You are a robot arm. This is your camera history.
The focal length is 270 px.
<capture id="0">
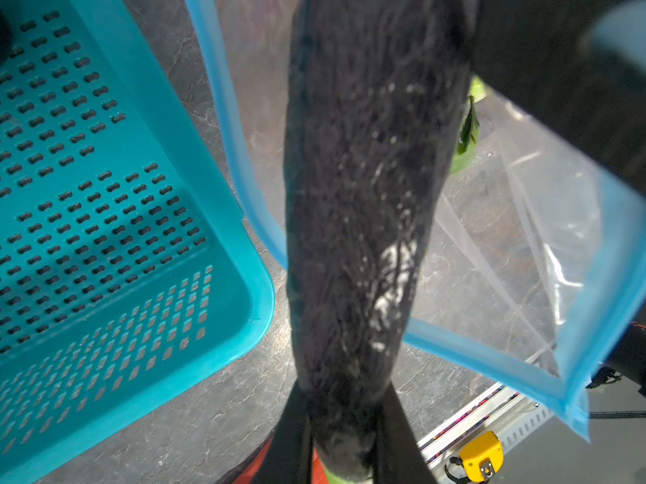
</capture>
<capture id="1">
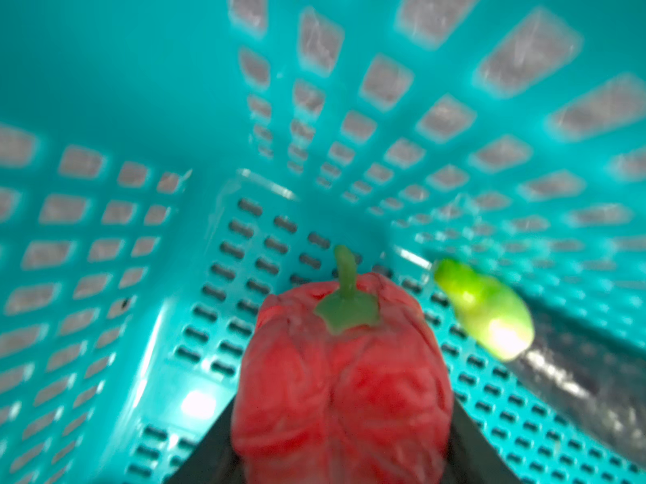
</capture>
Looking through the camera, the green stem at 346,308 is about 0.078 m away.
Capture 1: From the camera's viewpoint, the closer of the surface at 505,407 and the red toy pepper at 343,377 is the red toy pepper at 343,377.
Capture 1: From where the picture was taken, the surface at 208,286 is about 0.115 m away.
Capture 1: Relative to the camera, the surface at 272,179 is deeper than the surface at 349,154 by 0.043 m.
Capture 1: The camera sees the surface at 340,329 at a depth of 0.074 m.
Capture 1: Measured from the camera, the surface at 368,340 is 0.069 m away.
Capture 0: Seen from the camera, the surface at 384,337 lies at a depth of 0.061 m.
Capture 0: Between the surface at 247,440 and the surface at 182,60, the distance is 0.340 m.
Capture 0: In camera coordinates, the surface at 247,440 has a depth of 0.301 m.
